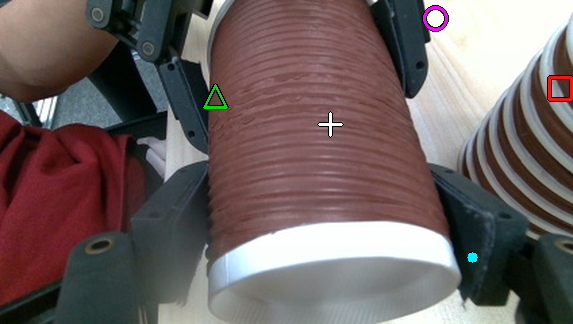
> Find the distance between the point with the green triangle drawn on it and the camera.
0.087 m
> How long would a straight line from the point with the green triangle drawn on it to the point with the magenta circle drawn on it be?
0.239 m
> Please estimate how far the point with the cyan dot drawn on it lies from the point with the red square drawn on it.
0.081 m
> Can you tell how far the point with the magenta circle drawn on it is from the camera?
0.245 m
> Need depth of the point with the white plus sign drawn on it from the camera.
0.064 m
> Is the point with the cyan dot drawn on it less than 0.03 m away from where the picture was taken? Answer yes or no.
No
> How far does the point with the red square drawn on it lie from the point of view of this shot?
0.103 m
